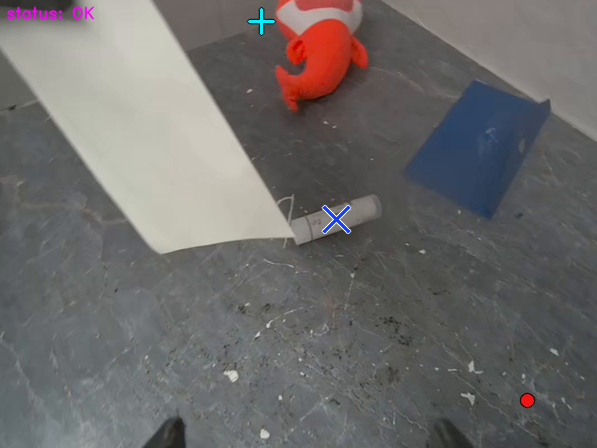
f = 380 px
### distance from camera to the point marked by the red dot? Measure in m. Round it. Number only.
0.31

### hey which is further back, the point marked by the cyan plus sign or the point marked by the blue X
point marked by the cyan plus sign

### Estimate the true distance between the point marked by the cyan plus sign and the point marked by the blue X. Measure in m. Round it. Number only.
0.53

